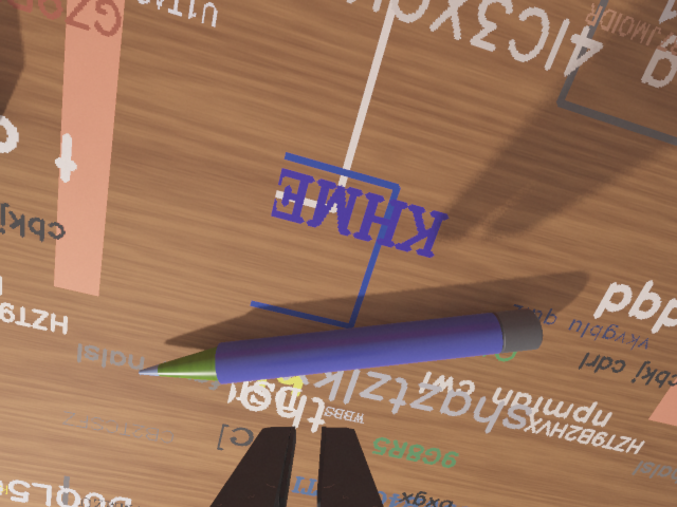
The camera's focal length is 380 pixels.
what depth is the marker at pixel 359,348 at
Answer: approx. 13.4 cm
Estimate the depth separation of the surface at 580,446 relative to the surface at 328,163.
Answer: approx. 4.5 cm
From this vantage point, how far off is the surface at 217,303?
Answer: approx. 14.2 cm
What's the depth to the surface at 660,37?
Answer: approx. 11.7 cm
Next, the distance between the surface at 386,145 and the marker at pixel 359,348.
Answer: approx. 6.9 cm
